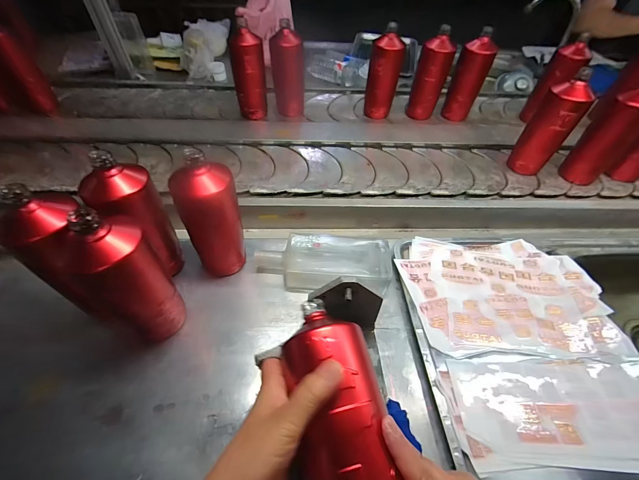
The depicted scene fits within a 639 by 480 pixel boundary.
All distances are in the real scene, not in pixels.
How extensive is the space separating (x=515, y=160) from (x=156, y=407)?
0.850m

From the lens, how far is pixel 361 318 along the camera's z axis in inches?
16.96

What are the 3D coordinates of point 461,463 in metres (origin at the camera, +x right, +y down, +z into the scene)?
(0.159, 0.250, 0.326)

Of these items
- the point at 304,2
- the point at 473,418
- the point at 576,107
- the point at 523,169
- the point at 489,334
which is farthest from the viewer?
the point at 304,2

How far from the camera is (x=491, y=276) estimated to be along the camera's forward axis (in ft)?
1.705

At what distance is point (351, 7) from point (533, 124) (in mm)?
1226

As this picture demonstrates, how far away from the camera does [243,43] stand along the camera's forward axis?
2.273ft

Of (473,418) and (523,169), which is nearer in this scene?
(473,418)

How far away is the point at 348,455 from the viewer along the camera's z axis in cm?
22.4

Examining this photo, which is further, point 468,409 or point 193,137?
point 193,137

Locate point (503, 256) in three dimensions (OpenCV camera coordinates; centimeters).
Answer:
(34.6, 3.0, 55.0)

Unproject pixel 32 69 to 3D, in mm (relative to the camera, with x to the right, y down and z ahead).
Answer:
(-773, -458, 787)

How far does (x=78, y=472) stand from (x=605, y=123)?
3.420 feet

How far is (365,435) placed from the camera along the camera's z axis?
0.227 meters

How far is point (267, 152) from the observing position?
715 mm

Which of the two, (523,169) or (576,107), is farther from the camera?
(523,169)

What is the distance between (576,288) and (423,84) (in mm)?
602

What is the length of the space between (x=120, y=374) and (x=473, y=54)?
0.983m

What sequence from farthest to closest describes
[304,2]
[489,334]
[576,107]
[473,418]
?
[304,2] > [576,107] > [489,334] > [473,418]

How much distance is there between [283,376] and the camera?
0.269 m

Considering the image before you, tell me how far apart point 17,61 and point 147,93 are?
0.966ft

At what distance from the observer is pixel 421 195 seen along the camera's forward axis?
63.1 cm

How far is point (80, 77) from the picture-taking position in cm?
95.7
